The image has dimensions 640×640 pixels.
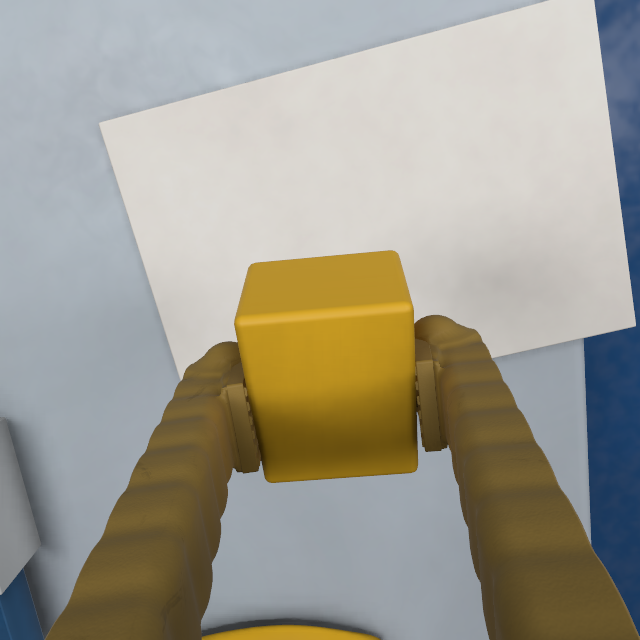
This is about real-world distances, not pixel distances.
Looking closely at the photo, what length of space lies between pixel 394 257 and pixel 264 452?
82mm

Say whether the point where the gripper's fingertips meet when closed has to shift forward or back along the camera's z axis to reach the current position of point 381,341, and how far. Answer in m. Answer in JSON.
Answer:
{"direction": "back", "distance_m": 0.046}

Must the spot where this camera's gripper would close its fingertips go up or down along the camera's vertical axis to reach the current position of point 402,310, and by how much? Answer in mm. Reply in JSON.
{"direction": "up", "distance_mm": 27}

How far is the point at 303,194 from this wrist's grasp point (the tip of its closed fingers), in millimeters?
342

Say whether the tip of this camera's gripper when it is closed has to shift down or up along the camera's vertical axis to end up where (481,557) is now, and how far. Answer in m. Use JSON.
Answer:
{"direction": "down", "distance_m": 0.019}

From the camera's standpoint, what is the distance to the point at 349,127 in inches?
20.84

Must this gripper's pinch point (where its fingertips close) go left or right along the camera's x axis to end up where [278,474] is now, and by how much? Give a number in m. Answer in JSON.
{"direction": "left", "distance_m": 0.021}

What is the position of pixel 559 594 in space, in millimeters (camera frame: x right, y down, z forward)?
(35, 40, 87)

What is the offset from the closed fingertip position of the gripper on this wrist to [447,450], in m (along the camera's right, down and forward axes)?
(0.123, 0.108, 0.373)

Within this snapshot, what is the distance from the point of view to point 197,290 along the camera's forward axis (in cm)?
56.9

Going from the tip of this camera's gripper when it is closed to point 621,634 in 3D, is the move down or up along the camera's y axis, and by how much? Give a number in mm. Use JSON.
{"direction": "down", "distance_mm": 18}

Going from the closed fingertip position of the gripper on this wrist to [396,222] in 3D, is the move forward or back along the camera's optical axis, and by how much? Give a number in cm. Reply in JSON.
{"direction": "forward", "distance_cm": 31.6}

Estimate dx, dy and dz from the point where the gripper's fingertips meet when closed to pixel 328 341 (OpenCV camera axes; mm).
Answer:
(-3, -18, -46)

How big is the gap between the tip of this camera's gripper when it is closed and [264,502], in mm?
431

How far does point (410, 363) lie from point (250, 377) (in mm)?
52

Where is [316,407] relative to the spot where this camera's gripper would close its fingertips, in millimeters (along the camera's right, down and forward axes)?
(-7, 5, -33)

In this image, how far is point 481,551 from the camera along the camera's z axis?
10.7 centimetres

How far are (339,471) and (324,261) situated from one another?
0.247 ft

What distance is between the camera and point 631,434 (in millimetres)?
1416

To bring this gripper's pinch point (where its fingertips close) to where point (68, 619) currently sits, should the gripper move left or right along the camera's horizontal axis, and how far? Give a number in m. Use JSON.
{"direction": "left", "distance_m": 0.047}
